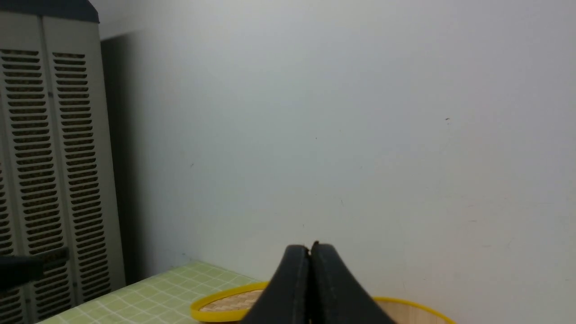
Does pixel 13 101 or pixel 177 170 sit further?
pixel 177 170

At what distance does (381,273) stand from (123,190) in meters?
0.964

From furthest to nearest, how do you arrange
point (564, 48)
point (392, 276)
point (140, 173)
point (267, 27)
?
point (140, 173), point (267, 27), point (392, 276), point (564, 48)

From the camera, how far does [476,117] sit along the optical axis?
2.046 feet

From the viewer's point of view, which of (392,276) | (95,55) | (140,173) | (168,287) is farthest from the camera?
(140,173)

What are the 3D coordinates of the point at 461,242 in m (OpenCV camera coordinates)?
(0.268, 0.119, 0.667)

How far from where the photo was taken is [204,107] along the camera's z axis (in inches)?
40.76

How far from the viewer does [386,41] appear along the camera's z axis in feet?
2.288

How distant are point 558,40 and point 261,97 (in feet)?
1.830

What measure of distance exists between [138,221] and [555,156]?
3.881 ft

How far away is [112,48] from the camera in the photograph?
4.188ft

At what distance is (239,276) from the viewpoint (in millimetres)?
1038

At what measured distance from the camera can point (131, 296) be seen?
93.6 centimetres

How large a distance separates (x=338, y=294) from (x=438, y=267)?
0.671 meters

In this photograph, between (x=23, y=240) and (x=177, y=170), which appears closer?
(x=23, y=240)

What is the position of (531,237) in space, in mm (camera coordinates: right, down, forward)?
(343, 100, 601)

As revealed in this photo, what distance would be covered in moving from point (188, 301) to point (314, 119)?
1.610 ft

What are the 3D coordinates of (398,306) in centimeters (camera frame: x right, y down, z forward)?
(18.0, 24.3, 72.7)

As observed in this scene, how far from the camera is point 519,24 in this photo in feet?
1.867

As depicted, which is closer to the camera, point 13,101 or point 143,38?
point 13,101

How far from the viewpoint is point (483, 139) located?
622 millimetres

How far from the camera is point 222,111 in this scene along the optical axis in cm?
99.4

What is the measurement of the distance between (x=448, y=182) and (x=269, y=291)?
24.80 inches
